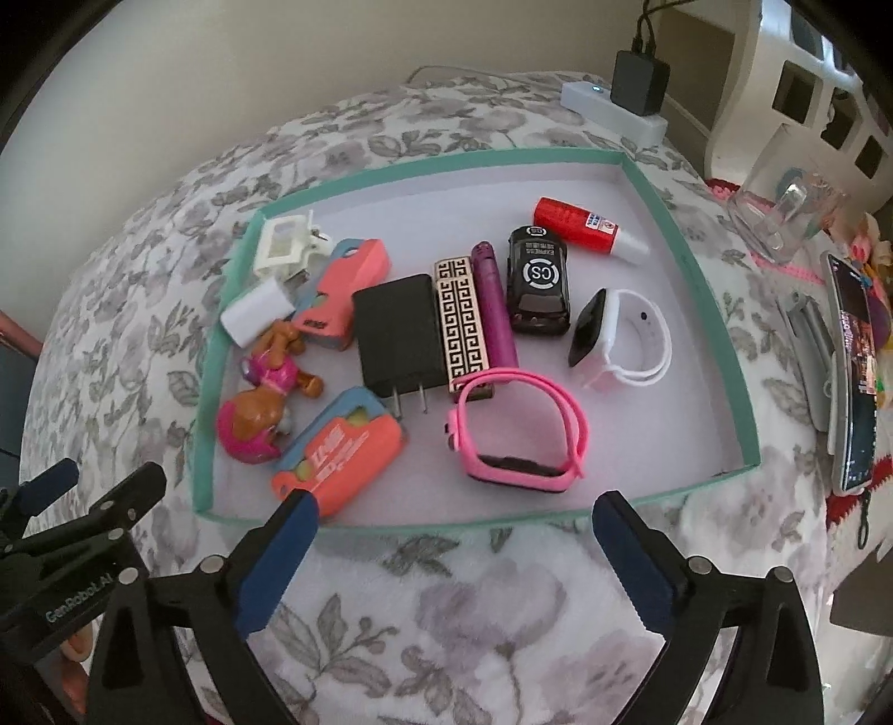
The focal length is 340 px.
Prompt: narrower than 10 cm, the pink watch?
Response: yes

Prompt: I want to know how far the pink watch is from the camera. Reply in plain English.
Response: The pink watch appears at a camera distance of 13.9 cm.

